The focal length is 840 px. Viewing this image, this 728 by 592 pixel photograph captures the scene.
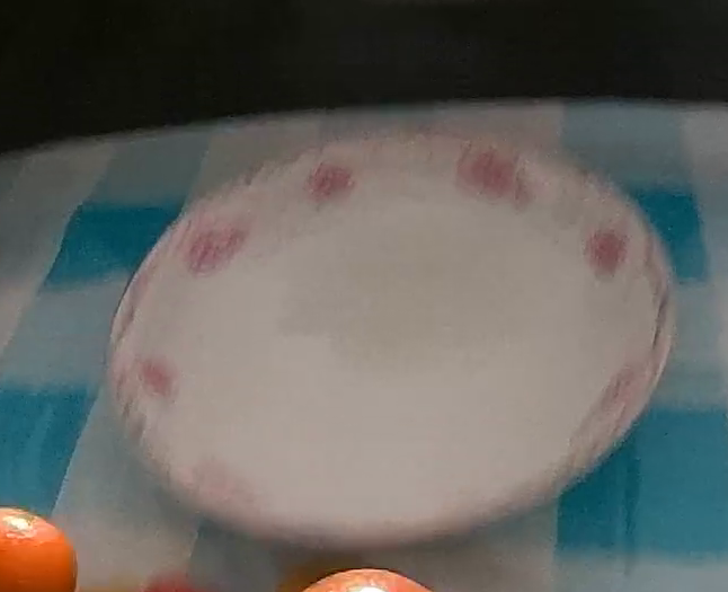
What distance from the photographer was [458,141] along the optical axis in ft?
1.06

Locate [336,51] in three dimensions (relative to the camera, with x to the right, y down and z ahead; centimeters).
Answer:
(-1.2, -11.2, 37.3)

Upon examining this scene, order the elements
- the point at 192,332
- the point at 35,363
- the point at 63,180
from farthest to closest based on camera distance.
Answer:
the point at 63,180 > the point at 35,363 > the point at 192,332

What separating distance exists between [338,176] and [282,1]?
9.2 centimetres

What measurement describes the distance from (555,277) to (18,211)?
26.8cm

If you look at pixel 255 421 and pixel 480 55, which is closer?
pixel 255 421

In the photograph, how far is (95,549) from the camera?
25.0 centimetres

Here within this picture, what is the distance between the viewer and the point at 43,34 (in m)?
0.38

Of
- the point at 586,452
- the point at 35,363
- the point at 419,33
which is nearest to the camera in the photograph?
the point at 586,452

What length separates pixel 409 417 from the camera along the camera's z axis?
0.26 m

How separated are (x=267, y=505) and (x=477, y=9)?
0.23 meters

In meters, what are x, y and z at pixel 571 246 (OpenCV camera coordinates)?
(0.073, -0.019, 0.291)

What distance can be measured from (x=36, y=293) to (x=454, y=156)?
0.19m

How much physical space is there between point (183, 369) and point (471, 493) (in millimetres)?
108

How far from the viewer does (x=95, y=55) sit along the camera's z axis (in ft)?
1.28

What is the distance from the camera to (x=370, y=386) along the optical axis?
27.3cm

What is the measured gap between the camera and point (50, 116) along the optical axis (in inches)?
16.69

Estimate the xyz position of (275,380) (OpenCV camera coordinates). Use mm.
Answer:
(-30, 28, 280)

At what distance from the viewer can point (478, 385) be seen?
0.871 feet

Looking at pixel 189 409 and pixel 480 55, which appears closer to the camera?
pixel 189 409

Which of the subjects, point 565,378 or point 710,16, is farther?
point 710,16

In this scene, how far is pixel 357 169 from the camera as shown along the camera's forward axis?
0.33 m

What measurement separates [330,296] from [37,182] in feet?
0.67
